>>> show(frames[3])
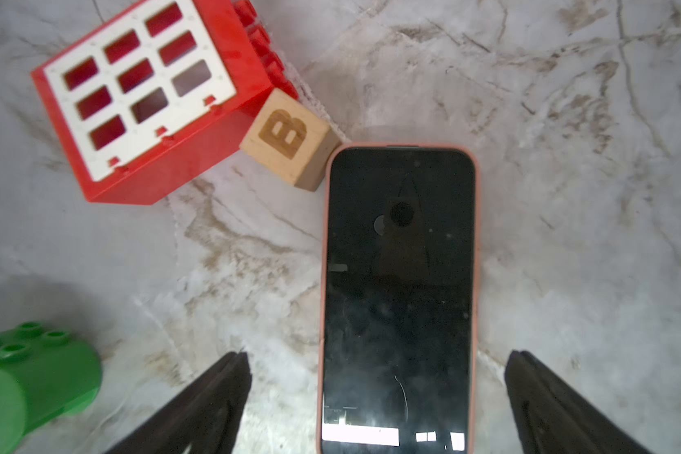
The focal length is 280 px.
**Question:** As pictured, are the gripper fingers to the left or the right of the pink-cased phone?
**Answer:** left

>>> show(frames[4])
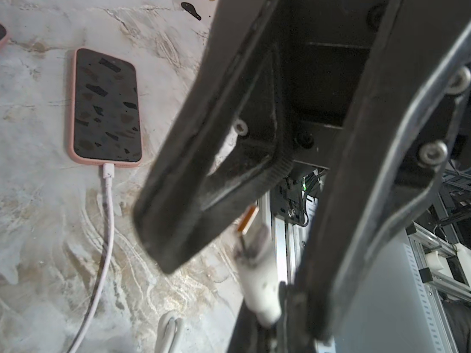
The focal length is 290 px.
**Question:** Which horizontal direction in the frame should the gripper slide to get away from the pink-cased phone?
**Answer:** right

